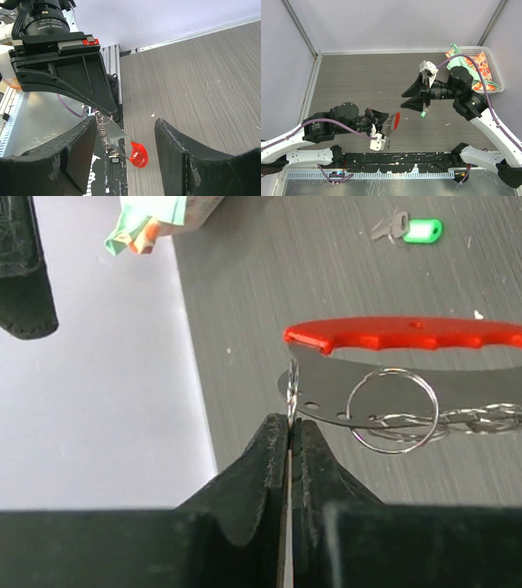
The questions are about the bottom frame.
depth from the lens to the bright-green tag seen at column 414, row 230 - 48.3 centimetres
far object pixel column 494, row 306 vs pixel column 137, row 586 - Pixel column 494, row 306
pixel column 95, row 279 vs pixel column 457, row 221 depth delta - 42.5 centimetres
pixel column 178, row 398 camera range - 88.8 centimetres
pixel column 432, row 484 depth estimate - 49.3 centimetres
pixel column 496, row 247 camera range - 42.0 centimetres
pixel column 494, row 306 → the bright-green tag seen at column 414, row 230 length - 11.2 centimetres
